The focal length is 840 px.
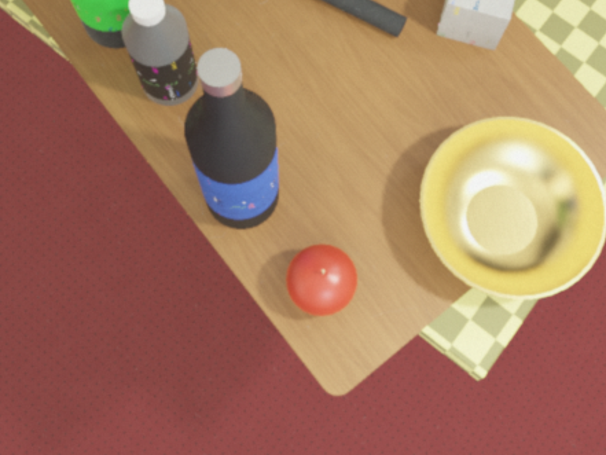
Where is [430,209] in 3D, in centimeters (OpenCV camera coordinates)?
(12.9, -1.8, 84.8)

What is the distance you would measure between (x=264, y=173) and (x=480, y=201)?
262mm

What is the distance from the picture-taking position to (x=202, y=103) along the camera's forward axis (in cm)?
65.5

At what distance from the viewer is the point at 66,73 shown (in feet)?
5.880

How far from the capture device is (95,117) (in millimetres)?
1768

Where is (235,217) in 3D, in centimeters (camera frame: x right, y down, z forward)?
(-6.5, -1.0, 82.6)

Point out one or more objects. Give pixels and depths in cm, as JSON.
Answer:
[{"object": "bowl", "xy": [513, 208], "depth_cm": 87.5}, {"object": "bottle", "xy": [232, 145], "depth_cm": 66.6}]

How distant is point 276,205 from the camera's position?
0.876 m

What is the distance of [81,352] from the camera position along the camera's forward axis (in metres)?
1.645

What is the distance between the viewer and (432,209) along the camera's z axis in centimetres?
85.1

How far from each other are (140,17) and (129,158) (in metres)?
1.017

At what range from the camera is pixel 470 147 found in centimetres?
86.6

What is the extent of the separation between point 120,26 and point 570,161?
487 millimetres

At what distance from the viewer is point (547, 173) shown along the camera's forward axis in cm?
87.1
